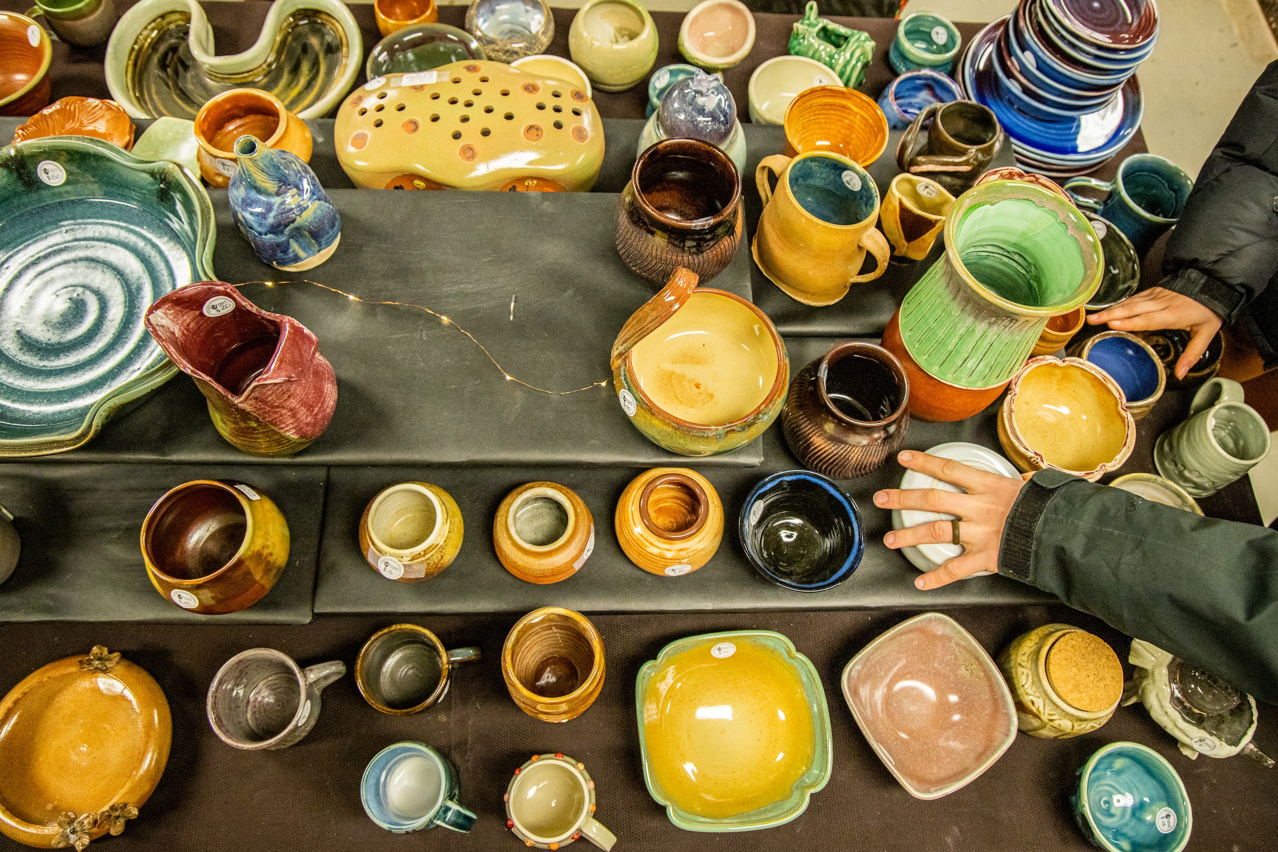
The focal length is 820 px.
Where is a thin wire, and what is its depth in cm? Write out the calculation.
Pixel: (442, 320)
Edges: (238, 284), (606, 386)
Size in pixels = sqrt((606 - 238)**2 + (386 - 284)**2) = 382 px
Physical size ~ 33.1 cm
Distance = focal length * physical size / size in pixels = 820 * 33.1 / 382 = 71.1 cm
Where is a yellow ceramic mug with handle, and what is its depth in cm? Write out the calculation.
Pixel: (817, 226)
Edges: (808, 152), (828, 304)
Size in pixels = sqrt((828 - 808)**2 + (304 - 152)**2) = 153 px
Physical size ~ 13.8 cm
Distance = focal length * physical size / size in pixels = 820 * 13.8 / 153 = 74.0 cm
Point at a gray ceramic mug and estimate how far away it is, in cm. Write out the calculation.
Pixel: (267, 699)
Edges: (208, 717), (345, 672)
Size in pixels = sqrt((345 - 208)**2 + (717 - 672)**2) = 144 px
Physical size ~ 12.1 cm
Distance = focal length * physical size / size in pixels = 820 * 12.1 / 144 = 68.9 cm
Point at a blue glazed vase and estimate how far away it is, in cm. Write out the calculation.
Pixel: (281, 207)
Edges: (238, 139), (318, 265)
Size in pixels = sqrt((318 - 238)**2 + (265 - 139)**2) = 149 px
Physical size ~ 12.1 cm
Distance = focal length * physical size / size in pixels = 820 * 12.1 / 149 = 66.6 cm
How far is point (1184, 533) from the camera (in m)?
0.63
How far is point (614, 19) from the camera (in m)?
1.02
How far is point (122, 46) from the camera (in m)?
0.94
